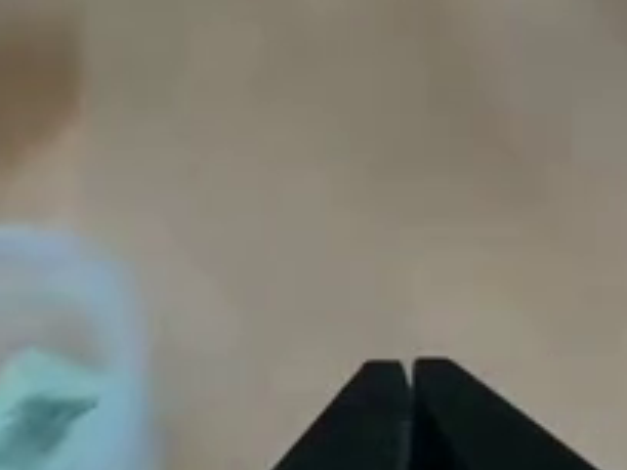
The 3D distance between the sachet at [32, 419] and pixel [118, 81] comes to 15.1 centimetres.
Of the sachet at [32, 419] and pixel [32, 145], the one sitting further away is pixel [32, 145].
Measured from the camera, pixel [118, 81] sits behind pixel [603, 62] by 7.4 centimetres.
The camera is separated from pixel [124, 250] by 31.6 centimetres.
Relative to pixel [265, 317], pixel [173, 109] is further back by 7.9 centimetres.
